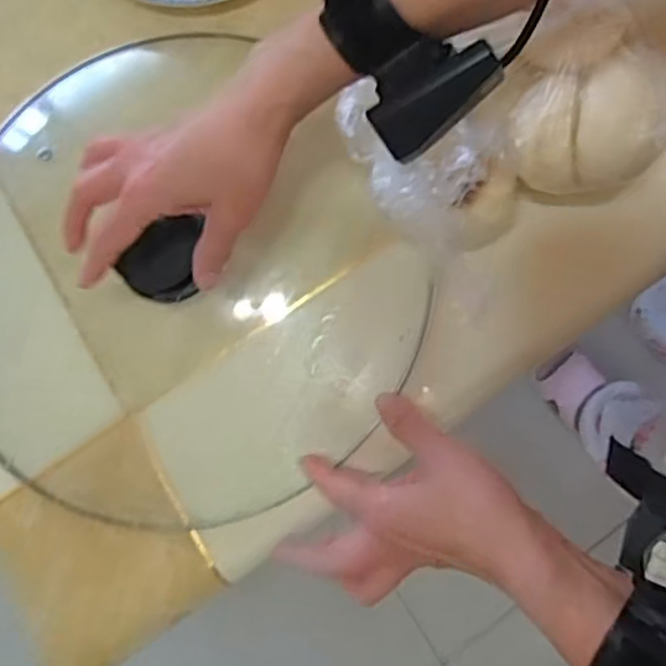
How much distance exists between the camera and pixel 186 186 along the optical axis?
377 mm

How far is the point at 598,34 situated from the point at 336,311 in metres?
0.254

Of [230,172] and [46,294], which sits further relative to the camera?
[46,294]

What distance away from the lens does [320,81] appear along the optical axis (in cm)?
34.3

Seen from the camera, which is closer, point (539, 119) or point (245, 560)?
point (539, 119)

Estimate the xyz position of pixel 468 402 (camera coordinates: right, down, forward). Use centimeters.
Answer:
(9.3, 4.4, 50.6)

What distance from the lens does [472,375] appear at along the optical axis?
1.661 feet

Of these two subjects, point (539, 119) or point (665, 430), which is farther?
point (665, 430)

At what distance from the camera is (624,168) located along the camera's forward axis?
1.413 ft

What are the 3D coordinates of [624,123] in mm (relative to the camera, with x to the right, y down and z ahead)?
(178, -127, 413)

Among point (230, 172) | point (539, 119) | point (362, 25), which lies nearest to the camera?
point (362, 25)

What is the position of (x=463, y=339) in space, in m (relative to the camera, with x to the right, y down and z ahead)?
(0.092, 0.002, 0.507)

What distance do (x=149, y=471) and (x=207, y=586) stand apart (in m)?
0.084

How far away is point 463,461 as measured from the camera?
1.306 ft

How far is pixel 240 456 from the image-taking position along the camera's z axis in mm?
515

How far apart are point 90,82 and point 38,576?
13.34 inches

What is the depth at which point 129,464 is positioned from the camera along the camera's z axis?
0.520m

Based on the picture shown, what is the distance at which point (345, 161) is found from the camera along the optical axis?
508 mm

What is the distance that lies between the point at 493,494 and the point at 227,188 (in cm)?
20.9

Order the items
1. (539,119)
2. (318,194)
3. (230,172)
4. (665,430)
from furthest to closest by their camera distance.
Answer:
(665,430)
(318,194)
(539,119)
(230,172)

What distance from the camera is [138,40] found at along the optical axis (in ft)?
1.789

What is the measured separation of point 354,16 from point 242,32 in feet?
0.817

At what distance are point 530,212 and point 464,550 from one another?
23.7 centimetres
